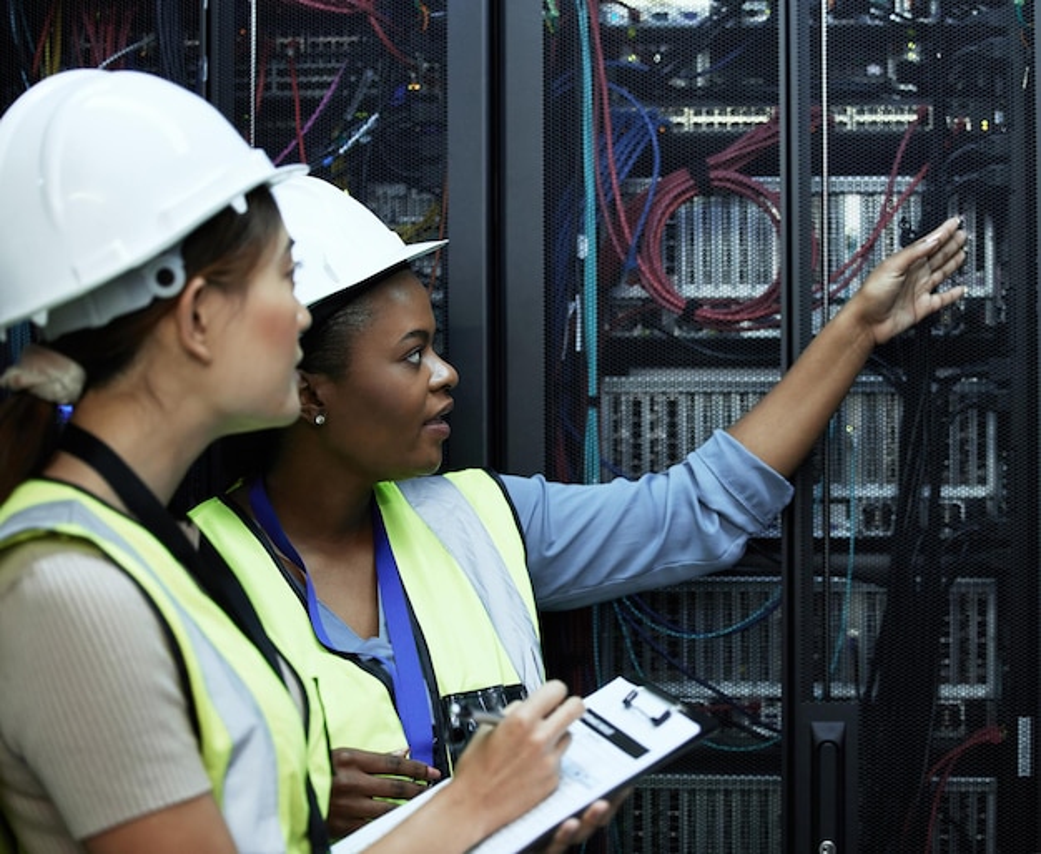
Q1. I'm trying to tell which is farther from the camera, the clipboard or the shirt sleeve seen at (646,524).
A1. The shirt sleeve

